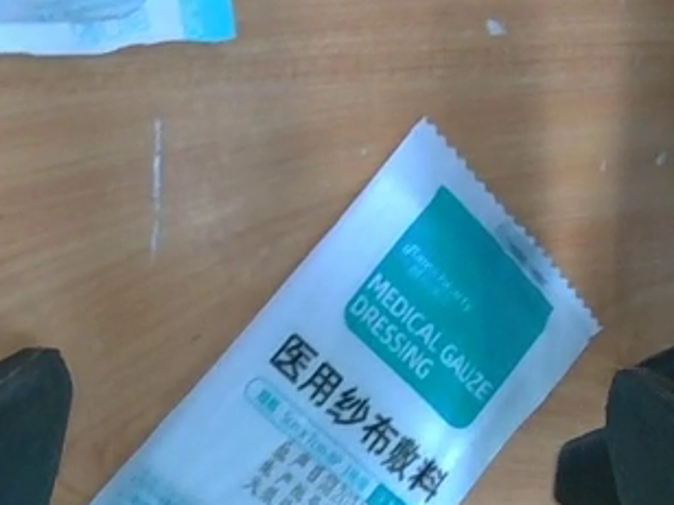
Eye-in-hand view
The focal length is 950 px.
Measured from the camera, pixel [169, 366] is 0.160m away.
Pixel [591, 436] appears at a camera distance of 0.164m.
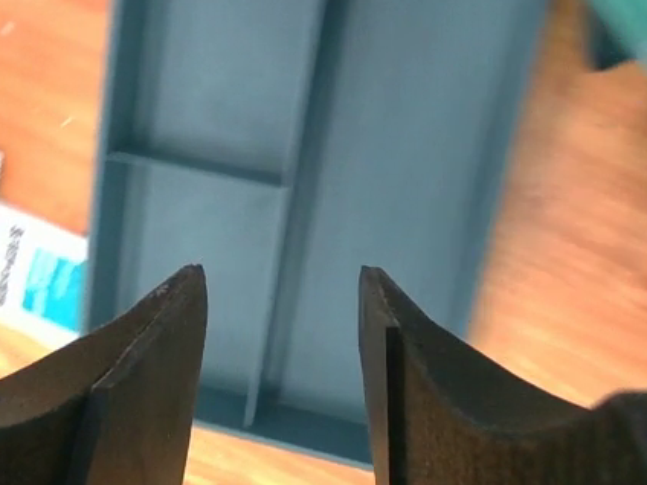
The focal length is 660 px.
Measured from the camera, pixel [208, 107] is 0.270m away.
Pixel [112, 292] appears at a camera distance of 0.295m.
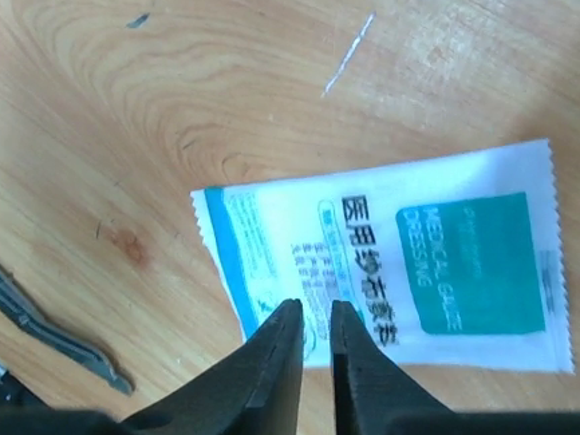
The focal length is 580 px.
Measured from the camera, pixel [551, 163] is 0.122m away.
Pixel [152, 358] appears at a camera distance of 0.218m.
